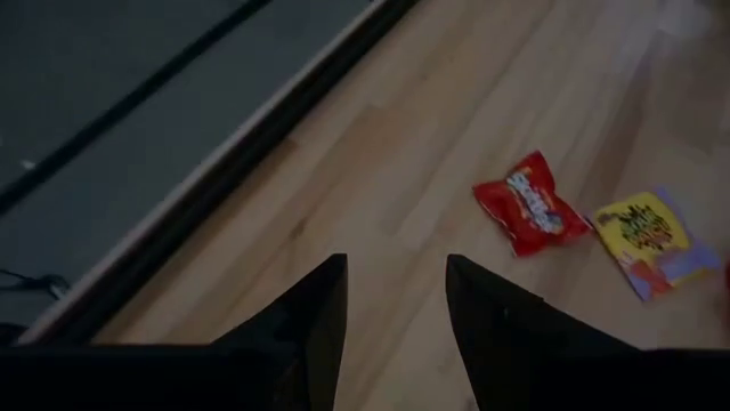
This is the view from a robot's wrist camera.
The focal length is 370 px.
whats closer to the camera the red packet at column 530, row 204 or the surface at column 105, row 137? The red packet at column 530, row 204
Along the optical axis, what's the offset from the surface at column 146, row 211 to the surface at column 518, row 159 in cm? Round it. -87 cm
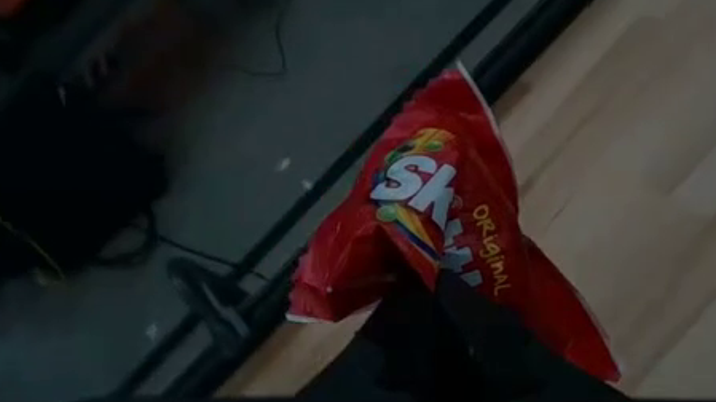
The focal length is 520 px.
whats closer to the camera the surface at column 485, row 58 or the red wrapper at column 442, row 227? The red wrapper at column 442, row 227
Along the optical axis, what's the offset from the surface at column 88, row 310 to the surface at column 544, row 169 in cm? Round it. -176 cm
